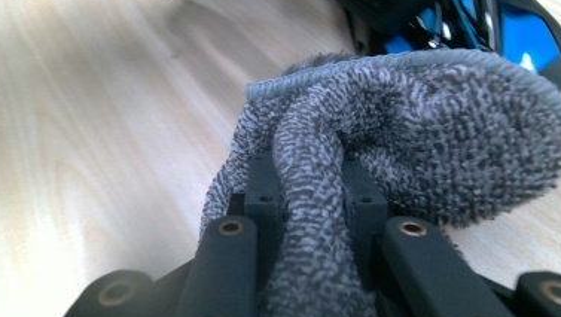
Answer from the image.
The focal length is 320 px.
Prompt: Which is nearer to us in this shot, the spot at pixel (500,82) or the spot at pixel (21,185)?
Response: the spot at pixel (500,82)

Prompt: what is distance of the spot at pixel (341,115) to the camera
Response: 0.083 m

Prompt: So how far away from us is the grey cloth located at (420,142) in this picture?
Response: 0.082 m

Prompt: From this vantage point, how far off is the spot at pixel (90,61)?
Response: 0.190 m

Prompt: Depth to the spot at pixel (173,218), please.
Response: 0.137 m

